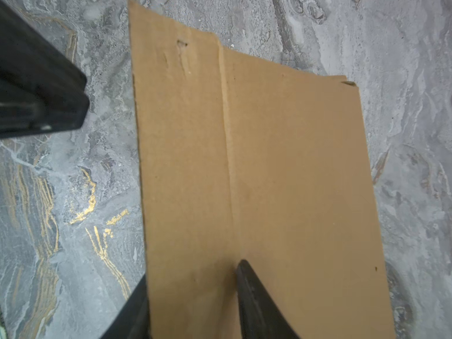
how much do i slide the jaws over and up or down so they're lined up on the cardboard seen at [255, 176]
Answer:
3.3 cm to the right, then 3.2 cm up
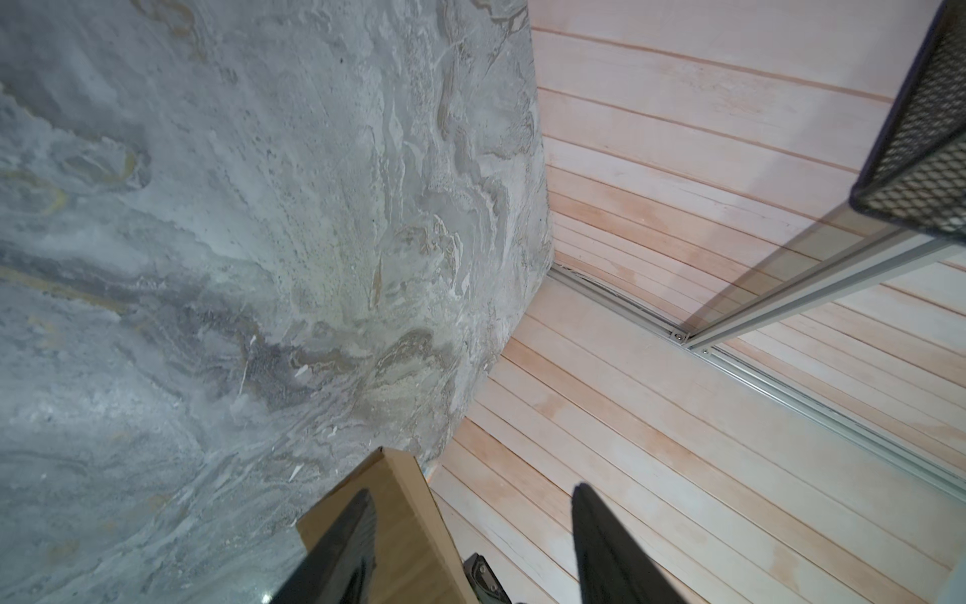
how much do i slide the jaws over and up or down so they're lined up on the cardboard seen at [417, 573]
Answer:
2.5 cm to the left, then 9.2 cm down
